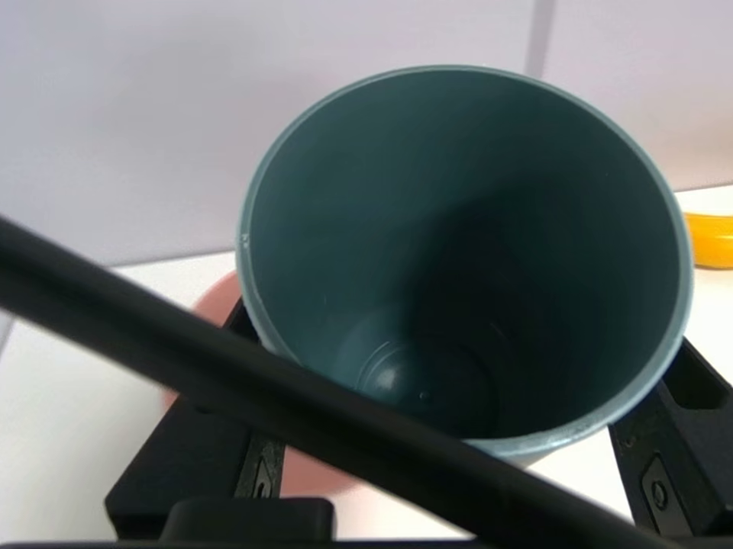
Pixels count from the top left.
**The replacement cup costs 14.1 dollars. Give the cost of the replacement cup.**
14.1 dollars

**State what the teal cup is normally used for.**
Holding drinks

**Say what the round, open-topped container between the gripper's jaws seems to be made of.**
It seems to be made of plastic.

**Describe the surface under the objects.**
A plain white surface

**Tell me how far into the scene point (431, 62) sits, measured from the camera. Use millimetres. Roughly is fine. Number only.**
303

